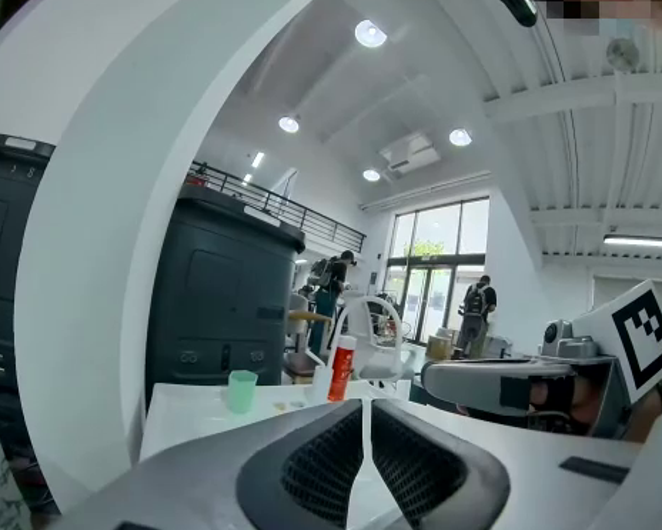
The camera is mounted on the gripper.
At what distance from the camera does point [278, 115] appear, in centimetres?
536.6

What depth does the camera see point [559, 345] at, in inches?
3.9

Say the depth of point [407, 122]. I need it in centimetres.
471.1

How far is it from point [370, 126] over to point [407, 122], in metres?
0.992

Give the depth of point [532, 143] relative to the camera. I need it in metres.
1.427

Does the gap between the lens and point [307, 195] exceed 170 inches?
yep

